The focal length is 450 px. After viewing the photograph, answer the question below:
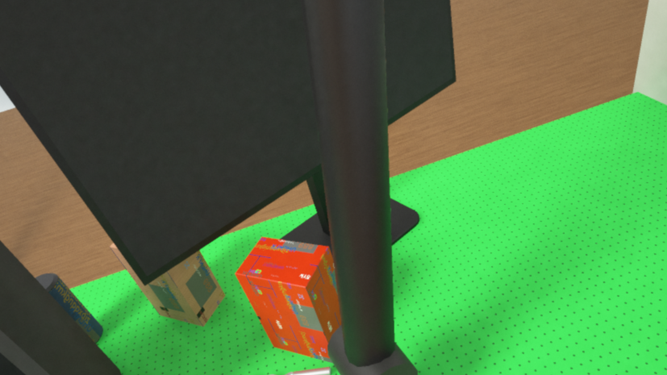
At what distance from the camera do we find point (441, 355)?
57.1 cm

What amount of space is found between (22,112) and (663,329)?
0.73 metres

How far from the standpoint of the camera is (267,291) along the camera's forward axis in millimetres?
546

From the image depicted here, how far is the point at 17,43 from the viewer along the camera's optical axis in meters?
0.41

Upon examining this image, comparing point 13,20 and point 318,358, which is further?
point 318,358

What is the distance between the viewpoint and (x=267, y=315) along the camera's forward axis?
586 mm

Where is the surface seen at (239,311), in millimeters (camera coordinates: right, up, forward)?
(-148, -195, 709)

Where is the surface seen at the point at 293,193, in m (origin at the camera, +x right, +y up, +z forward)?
(-0.200, -0.029, 2.286)

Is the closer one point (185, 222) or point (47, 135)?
point (47, 135)

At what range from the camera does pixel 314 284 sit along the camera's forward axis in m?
0.52

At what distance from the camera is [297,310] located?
0.55 m

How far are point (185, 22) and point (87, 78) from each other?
0.387 feet

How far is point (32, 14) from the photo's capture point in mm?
413

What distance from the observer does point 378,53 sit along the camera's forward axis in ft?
0.91

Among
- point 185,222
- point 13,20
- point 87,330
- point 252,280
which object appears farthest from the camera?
point 87,330

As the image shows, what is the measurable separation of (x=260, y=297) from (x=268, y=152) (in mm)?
194

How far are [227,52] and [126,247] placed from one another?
26.3cm
